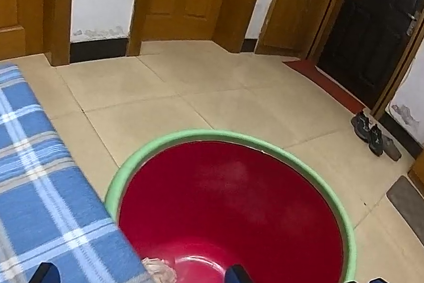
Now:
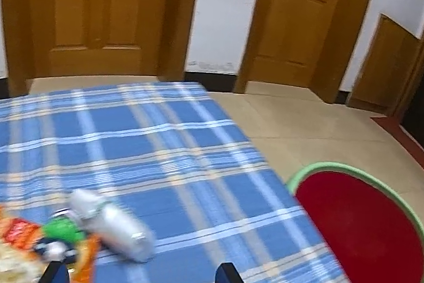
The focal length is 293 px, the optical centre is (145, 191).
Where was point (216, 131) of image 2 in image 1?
[9, 126]
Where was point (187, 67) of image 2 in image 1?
[72, 38]
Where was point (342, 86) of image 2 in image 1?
[248, 34]
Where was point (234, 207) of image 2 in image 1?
[1, 242]
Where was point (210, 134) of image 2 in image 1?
[1, 132]
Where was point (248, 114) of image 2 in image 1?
[142, 76]
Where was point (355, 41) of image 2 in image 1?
out of view
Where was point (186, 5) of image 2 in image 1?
out of view
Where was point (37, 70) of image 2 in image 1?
out of view
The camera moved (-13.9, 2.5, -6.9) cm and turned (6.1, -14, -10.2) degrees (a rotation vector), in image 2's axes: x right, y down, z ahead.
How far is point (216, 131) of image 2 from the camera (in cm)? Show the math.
Match in image 1: (9, 126)
Lens distortion: too large to triangulate
Estimated depth ~ 34.5 cm
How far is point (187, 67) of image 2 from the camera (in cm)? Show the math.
Match in image 1: (72, 38)
Lens distortion: too large to triangulate
Estimated depth ~ 155.5 cm
